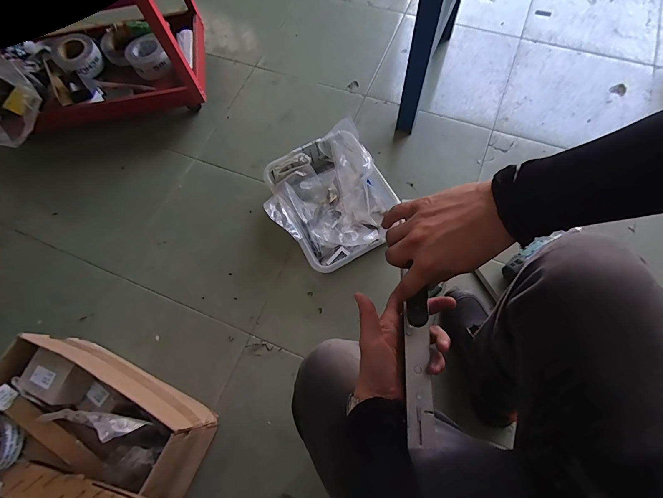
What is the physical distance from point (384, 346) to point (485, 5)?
1.401m

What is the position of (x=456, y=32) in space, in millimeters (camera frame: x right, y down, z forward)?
(437, -759, 1165)

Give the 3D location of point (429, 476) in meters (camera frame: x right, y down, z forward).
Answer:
(0.113, 0.261, 0.383)

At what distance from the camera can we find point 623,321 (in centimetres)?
33.4

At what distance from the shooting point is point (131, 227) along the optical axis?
3.202 ft

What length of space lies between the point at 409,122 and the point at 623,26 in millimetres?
884

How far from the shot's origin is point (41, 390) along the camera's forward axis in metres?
0.648

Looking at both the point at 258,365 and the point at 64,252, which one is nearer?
the point at 258,365

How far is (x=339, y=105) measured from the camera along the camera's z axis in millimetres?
1077

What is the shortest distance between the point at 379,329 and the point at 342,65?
105.2 cm

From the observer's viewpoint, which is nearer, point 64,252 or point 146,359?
point 146,359

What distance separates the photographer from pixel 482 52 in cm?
112.9

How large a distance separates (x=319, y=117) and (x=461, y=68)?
0.505 m

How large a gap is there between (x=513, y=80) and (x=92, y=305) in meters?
1.426

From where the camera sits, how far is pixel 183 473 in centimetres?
67.8

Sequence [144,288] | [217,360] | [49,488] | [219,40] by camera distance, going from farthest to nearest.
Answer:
[219,40] > [144,288] > [217,360] > [49,488]

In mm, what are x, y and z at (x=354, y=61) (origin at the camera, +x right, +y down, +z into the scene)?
(78, -653, 1160)

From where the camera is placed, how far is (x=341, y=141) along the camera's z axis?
89.7 cm

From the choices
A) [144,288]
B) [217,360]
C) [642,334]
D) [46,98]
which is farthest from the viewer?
[46,98]

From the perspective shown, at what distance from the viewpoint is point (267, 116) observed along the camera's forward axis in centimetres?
108.6

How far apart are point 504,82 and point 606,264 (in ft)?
3.196

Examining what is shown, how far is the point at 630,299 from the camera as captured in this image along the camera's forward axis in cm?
32.8
